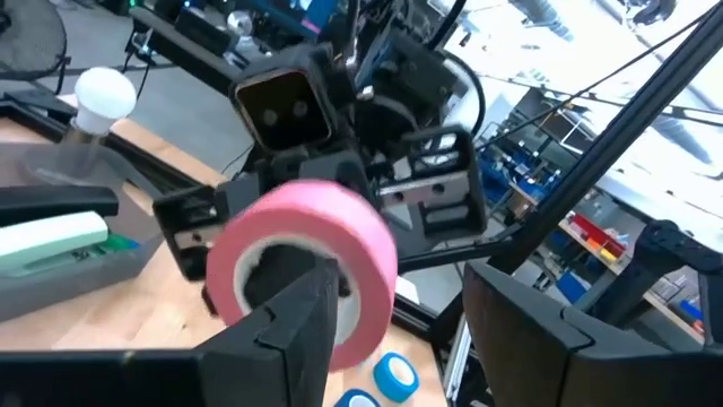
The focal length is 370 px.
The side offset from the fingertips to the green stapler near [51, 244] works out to 0.278 metres left.
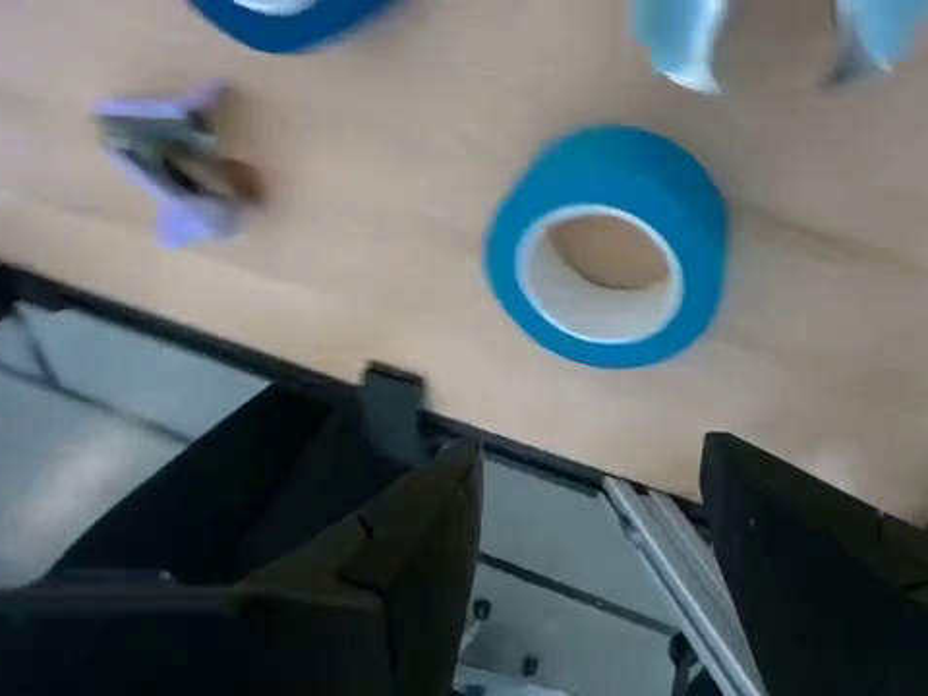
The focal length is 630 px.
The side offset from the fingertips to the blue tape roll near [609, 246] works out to 0.013 metres right.
